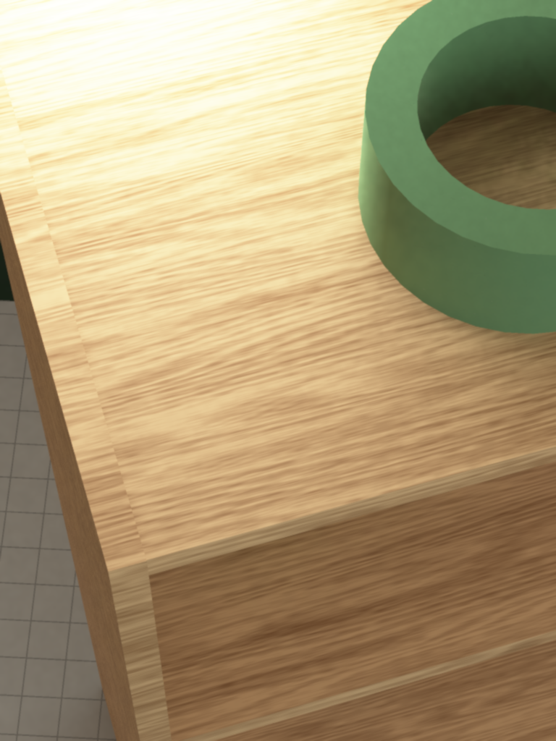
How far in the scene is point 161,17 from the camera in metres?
0.668

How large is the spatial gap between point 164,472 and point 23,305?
0.161 m

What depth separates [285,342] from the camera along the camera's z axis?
603 mm

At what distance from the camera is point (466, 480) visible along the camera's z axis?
0.588 m

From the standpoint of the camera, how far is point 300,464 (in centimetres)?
58.2

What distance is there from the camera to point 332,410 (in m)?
0.592

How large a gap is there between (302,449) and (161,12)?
182 mm

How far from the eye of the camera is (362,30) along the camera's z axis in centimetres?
66.6

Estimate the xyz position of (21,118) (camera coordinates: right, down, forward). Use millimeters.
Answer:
(-89, -88, 646)

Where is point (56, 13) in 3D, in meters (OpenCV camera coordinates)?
(-0.080, -0.129, 0.668)

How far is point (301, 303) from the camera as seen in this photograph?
0.611 m

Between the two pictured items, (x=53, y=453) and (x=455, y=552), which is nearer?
(x=455, y=552)

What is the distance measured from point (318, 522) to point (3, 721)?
2.572 ft

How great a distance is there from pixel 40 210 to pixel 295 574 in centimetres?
21.2

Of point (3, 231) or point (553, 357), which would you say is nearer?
point (553, 357)

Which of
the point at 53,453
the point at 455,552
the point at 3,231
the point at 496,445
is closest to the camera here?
the point at 496,445

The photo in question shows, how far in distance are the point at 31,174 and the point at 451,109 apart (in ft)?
0.479

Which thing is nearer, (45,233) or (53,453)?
(45,233)

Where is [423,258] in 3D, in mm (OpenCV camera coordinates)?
(46, -36, 591)

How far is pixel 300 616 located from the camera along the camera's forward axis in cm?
75.3

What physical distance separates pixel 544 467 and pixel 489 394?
0.654ft

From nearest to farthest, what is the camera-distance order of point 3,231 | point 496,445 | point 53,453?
1. point 496,445
2. point 3,231
3. point 53,453

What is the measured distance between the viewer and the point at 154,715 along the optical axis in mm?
691
